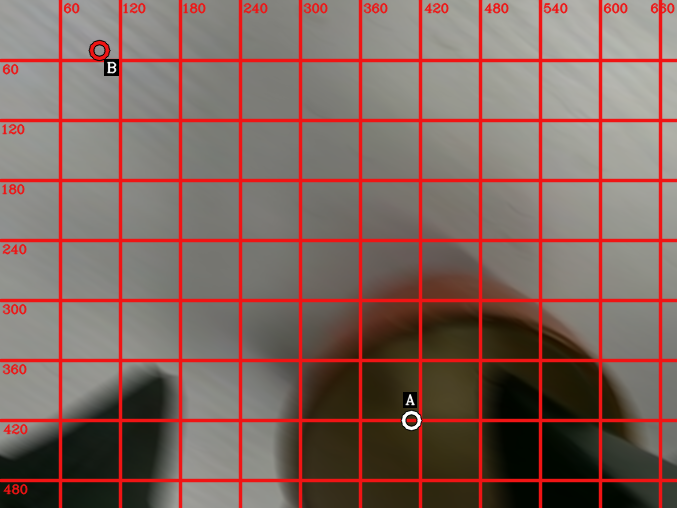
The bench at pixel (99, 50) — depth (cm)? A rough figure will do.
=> 16
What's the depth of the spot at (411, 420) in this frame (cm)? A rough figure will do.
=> 17
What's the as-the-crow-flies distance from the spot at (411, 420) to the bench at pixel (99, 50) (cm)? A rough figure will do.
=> 11
